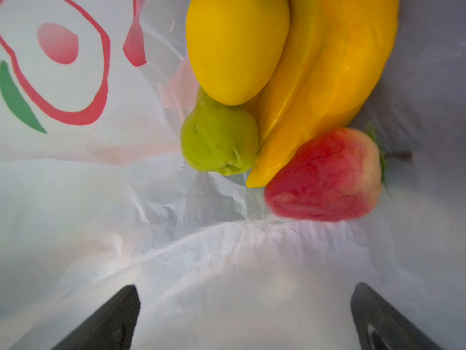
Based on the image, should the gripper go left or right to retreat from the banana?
left
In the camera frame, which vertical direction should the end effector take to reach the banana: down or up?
up
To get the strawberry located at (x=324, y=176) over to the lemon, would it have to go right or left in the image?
left
